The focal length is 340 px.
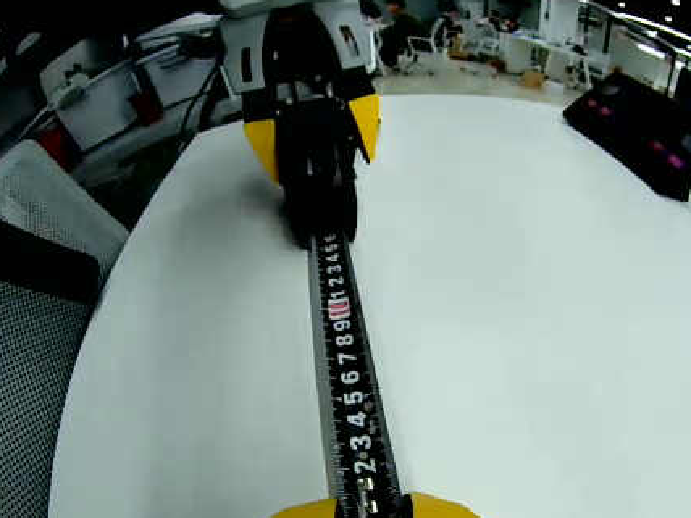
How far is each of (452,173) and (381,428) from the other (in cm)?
22.1

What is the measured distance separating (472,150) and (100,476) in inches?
14.95

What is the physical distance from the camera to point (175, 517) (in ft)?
0.345

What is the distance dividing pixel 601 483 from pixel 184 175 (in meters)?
0.460

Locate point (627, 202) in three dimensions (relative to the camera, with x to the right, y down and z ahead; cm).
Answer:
(25.4, -6.9, 23.6)

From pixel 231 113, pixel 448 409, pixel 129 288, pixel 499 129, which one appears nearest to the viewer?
pixel 448 409

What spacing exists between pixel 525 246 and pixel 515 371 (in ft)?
0.311

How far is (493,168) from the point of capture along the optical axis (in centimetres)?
27.6

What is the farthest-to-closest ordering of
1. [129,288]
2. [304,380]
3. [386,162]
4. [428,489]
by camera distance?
[386,162] → [129,288] → [304,380] → [428,489]

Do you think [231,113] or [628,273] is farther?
[231,113]

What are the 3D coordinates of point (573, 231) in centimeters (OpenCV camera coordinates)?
(16.3, -2.8, 20.8)

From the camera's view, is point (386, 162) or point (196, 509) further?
point (386, 162)

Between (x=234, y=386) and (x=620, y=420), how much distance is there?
192 mm

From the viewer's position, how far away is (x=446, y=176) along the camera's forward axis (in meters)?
0.269

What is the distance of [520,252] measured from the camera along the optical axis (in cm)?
19.6

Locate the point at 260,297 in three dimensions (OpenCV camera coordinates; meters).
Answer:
(-0.050, 0.022, 0.198)

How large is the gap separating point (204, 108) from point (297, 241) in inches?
39.13

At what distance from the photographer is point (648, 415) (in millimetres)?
106

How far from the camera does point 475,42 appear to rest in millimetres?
3489

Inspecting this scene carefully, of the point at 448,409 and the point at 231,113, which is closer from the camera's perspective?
the point at 448,409

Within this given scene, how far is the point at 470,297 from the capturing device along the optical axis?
6.88 inches

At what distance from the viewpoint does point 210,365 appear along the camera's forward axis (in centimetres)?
16.5

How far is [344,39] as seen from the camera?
0.196 meters
